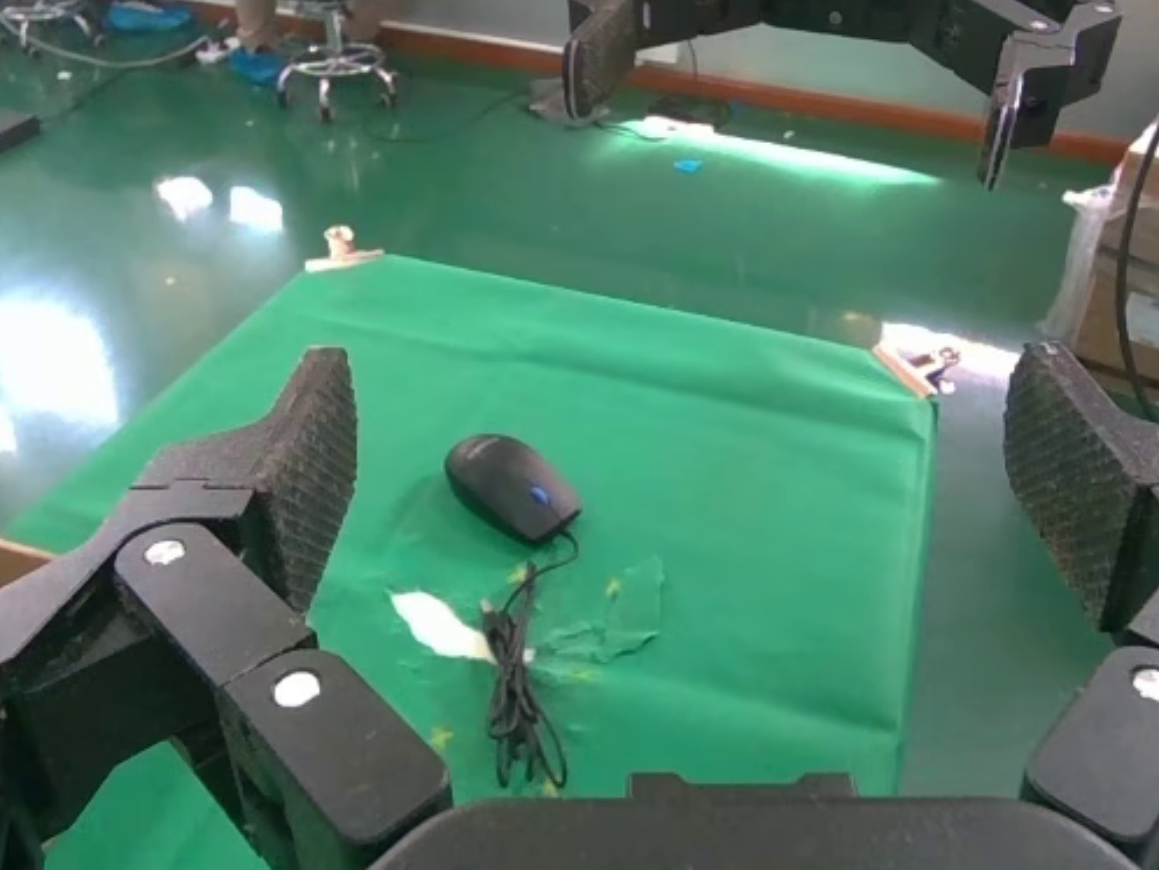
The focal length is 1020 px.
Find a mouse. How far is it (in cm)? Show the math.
Pixel: (514, 486)
Edge pixels: (481, 517), (542, 456)
Apparent size = sqrt((542 - 481)^2 + (517 - 456)^2) = 86 px
Actual size ≈ 5.8 cm
Depth = focal length * actual size / apparent size = 1020 * 5.8 / 86 = 68.8 cm
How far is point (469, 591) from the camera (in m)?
0.63
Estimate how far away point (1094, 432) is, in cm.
12.9
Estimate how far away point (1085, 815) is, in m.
0.07
